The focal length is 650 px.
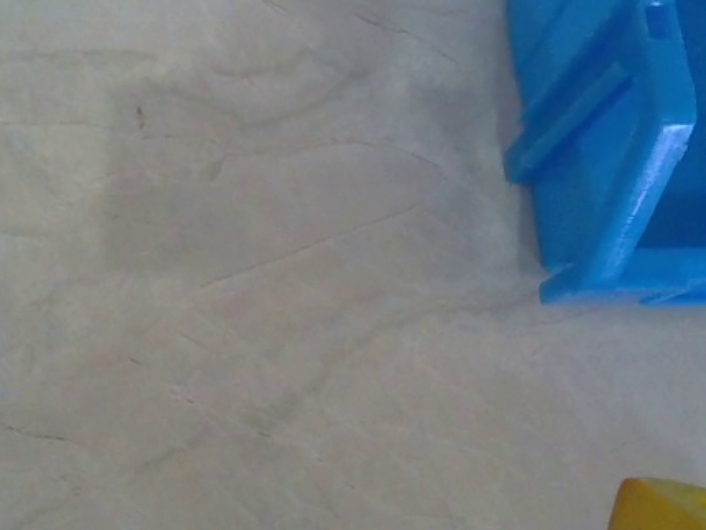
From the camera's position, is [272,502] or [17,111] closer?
[272,502]

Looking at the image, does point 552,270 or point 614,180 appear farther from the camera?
point 552,270

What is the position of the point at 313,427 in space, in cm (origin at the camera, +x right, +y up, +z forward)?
(-1.6, -6.5, 25.8)

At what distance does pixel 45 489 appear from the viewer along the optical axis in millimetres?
236

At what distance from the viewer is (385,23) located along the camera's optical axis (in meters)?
0.308

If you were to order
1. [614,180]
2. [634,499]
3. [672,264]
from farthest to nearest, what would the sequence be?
[672,264] → [614,180] → [634,499]

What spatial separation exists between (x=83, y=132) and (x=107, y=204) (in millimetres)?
36

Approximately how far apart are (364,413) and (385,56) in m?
0.163

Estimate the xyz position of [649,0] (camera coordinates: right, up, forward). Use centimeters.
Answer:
(8.5, 7.6, 19.3)

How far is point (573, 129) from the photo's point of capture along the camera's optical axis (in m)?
0.235

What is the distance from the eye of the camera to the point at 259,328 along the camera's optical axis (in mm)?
264

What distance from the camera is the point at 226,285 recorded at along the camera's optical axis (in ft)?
0.875

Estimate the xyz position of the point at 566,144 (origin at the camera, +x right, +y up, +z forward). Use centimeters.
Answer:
(7.9, 4.5, 24.9)

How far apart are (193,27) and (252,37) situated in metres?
0.028

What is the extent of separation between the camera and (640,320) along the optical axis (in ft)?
0.949

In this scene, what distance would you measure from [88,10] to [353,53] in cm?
12.4

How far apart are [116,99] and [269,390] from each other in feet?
0.477

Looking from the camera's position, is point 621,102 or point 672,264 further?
point 672,264

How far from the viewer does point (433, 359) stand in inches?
10.70

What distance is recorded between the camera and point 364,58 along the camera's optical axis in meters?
0.302

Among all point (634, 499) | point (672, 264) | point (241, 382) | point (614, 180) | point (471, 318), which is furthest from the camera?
point (471, 318)

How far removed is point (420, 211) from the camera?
287 millimetres

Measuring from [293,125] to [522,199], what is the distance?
107 millimetres
